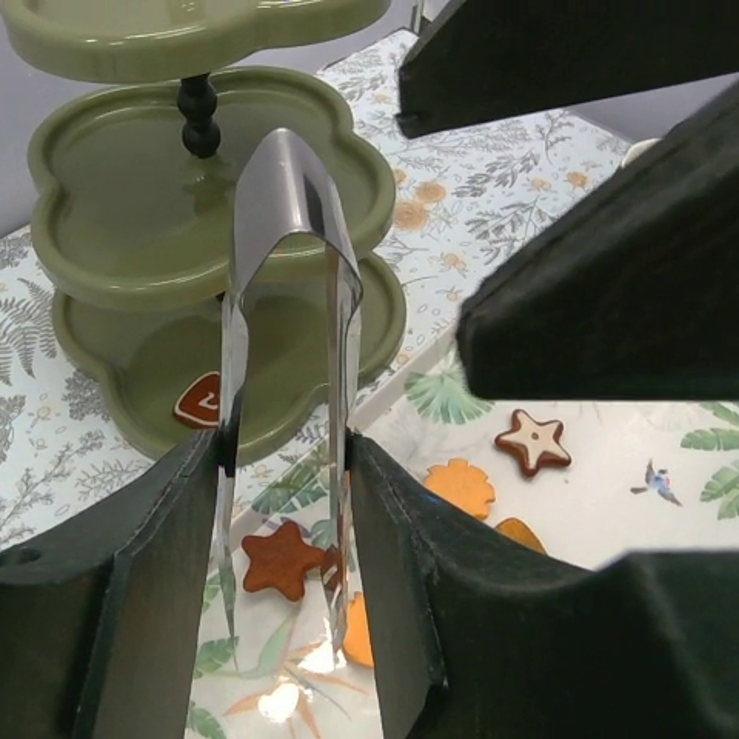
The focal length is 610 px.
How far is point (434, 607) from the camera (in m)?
0.06
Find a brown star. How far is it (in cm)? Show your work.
Position in the image: (282, 558)
Edge pixels: (283, 522), (283, 595)
Size in the image = 595 - 522 = 73 px
True size ~ 4.6 cm
Distance from the camera = focal length * true size / size in the image = 610 * 4.6 / 73 = 38.4 cm
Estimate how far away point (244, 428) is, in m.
0.43
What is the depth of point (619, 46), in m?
0.10
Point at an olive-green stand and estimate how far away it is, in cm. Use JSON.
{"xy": [136, 165], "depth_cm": 38.9}
